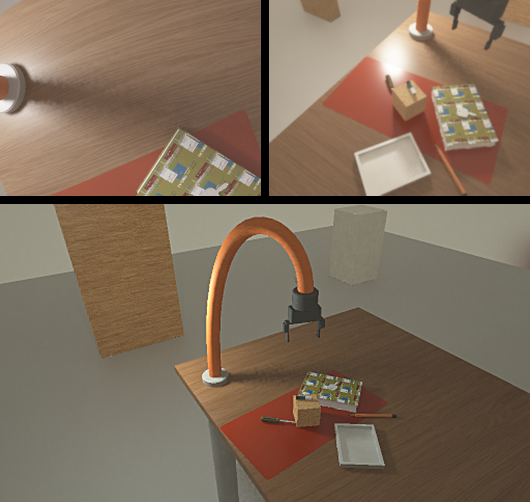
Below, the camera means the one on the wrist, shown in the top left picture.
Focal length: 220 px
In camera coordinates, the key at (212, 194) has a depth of 11 inches.
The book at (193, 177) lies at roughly 11 inches from the camera.
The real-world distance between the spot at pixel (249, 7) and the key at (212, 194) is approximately 12 inches.
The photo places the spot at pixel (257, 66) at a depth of 12 inches.
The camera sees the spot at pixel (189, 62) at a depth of 13 inches.
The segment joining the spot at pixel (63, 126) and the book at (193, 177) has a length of 9 inches.
